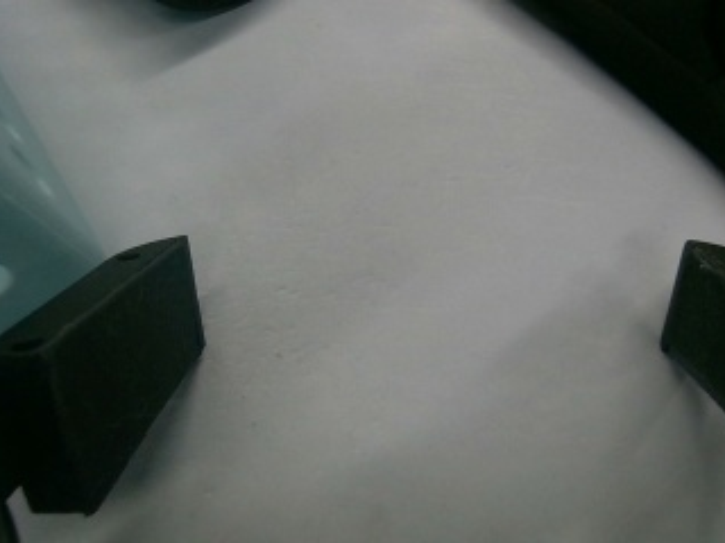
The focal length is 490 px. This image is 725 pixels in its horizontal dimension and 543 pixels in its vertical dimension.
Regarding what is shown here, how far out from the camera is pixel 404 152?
4.60 inches

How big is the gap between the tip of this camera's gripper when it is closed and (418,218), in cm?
0.8

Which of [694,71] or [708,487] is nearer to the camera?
[708,487]

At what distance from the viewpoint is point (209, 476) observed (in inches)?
3.55

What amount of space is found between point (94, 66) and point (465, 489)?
0.135 m

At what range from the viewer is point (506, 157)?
0.377 feet

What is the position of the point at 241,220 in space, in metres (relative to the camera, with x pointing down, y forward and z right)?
(-0.011, 0.111, -0.027)

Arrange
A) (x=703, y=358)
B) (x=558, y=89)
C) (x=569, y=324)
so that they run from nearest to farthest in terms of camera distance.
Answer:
(x=703, y=358) → (x=569, y=324) → (x=558, y=89)

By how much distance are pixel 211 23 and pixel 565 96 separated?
0.317ft

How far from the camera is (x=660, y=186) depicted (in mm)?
110

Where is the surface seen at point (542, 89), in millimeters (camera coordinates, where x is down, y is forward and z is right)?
(-47, 123, 46)

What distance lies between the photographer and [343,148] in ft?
0.387

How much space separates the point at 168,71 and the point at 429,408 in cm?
10.7

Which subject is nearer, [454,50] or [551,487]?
[551,487]

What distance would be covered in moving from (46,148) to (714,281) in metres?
0.142

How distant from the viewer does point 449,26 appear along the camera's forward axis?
133 mm

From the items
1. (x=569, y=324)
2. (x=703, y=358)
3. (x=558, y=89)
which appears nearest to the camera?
(x=703, y=358)

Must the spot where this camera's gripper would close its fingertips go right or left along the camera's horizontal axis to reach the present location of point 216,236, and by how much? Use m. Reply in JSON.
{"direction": "left", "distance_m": 0.045}

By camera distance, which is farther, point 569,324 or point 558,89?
point 558,89

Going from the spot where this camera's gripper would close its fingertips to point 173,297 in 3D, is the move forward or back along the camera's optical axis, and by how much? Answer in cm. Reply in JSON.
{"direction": "back", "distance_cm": 2.5}

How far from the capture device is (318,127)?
0.121 m

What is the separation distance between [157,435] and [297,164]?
2.53 inches

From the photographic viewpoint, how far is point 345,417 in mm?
93

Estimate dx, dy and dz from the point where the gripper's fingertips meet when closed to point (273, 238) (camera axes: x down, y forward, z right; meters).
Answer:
(-0.003, 0.002, -0.033)

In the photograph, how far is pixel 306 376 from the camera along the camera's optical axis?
97 mm

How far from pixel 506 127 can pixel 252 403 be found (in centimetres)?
8.6

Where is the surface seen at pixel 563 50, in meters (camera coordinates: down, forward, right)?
(-0.060, 0.128, 0.054)
